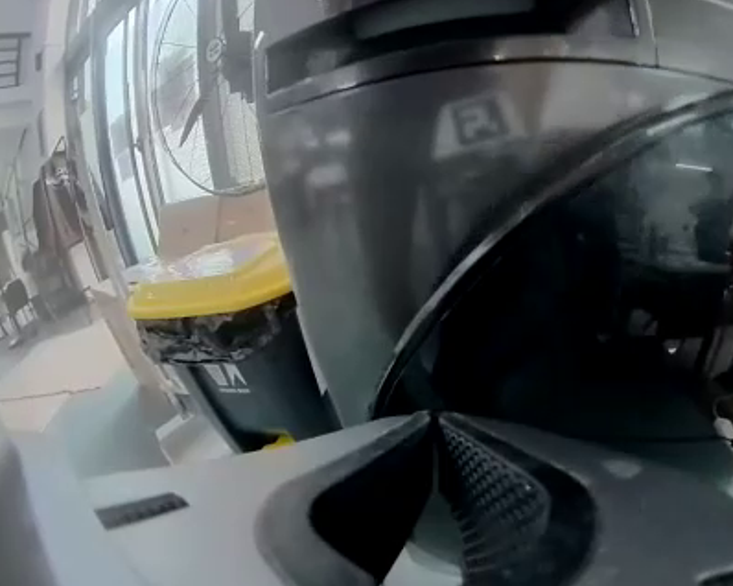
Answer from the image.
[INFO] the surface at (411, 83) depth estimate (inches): 4
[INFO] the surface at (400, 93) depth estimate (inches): 5
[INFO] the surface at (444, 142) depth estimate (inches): 5
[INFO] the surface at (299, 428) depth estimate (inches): 26
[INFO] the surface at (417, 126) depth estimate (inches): 5
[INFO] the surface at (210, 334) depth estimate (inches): 18
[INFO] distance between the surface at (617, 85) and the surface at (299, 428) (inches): 30
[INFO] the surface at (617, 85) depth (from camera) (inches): 3
